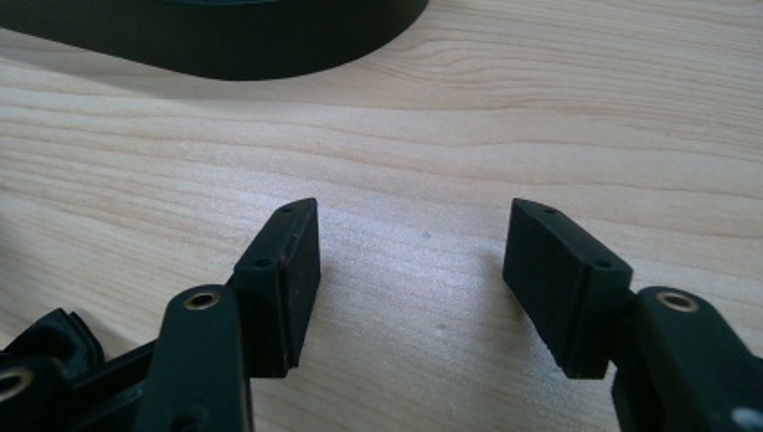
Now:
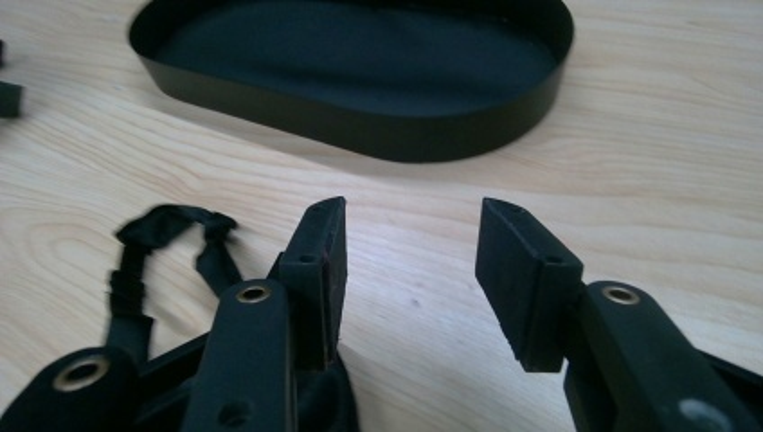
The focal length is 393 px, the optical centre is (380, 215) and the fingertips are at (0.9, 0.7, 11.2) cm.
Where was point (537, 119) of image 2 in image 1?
[411, 20]
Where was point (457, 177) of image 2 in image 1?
[304, 95]
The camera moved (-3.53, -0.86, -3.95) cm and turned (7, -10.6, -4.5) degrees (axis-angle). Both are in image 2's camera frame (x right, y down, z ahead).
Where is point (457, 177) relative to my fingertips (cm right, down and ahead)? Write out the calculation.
In image 1: (304, 95)
Lens distortion: small
With the camera's turn undone = (304, 95) rotated by (-7, 10.6, 4.5) degrees = (386, 145)
Disparity in x = 386 - 457 = -71 px
Pixels from centre = 386 - 380 = 6 px
Depth = (focal length * move right - pixels from centre * move ahead) / disparity = (393 * (-3.53) - 6 * (-3.95)) / (-71) = (-1387.29 - (-23.7)) / (-71) = -1363.59 / (-71) = 19.2 cm
Right of the camera = (x - centre x) * depth / focal length = (457 - 380) * 19.2 / 393 = 3.8 cm
Down from the camera = (y - centre y) * depth / focal length = (177 - 215) * 19.2 / 393 = -1.9 cm
From the fingertips = (right, down, depth) - fingertips = (3.8, -1.9, 19.2) - (0.9, 0.7, 11.2) = (2.9, -2.6, 8.0) cm
Between the fingers? no
